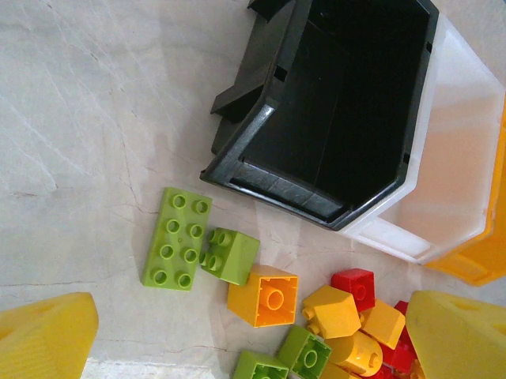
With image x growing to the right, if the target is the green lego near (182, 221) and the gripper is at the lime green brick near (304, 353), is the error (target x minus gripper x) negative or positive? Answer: Negative
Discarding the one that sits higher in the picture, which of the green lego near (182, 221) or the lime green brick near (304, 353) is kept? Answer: The lime green brick
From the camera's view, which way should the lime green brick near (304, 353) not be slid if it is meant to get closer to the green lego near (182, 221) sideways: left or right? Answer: Right
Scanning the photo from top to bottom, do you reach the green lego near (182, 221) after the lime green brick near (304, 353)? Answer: No
